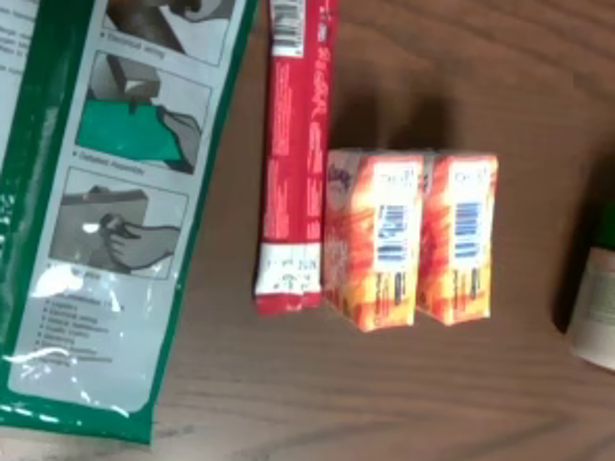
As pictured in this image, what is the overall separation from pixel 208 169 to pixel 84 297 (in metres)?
0.077

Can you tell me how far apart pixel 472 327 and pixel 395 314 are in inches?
3.57

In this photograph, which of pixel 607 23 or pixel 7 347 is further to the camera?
pixel 607 23

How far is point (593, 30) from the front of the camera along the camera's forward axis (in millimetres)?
354

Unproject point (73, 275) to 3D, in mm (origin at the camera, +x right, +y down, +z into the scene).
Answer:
(-97, 19, 280)

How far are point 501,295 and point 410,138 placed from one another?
0.334 ft

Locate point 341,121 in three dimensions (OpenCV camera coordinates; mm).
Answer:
(16, -51, 322)

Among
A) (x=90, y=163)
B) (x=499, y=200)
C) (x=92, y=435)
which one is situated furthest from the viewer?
(x=499, y=200)

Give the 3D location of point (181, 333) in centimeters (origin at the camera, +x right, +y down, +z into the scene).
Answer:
(-5.9, 4.8, 31.5)

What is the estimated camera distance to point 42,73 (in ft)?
0.876

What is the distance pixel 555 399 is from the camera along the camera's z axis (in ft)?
1.261

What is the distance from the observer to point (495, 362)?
0.369 metres

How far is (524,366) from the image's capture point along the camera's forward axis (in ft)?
1.229

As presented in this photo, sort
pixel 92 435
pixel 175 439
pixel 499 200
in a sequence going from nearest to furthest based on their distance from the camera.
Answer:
pixel 92 435 < pixel 175 439 < pixel 499 200

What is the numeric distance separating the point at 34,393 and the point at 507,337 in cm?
24.2

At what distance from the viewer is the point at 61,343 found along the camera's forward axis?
28.4 cm

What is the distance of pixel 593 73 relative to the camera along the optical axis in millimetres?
358

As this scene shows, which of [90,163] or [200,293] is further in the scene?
[200,293]

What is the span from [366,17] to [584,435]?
272mm

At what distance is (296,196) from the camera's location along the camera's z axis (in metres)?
0.309

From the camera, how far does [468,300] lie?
297 mm

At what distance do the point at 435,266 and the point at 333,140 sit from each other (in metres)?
0.078

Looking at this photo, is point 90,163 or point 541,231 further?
point 541,231
